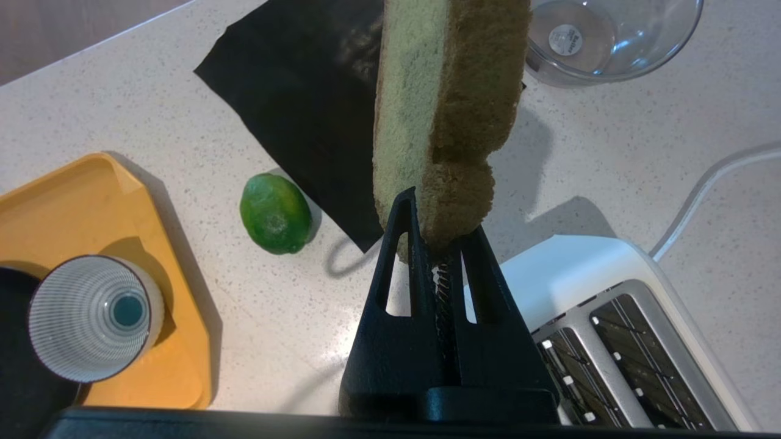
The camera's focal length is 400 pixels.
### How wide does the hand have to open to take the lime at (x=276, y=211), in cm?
8.0 centimeters

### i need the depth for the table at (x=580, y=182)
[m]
0.412 meters

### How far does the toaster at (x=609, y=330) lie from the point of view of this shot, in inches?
9.6 inches

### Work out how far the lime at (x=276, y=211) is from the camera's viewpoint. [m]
0.362 meters

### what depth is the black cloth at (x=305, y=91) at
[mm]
405 millimeters

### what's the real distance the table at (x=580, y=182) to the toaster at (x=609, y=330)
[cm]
20.8 centimeters

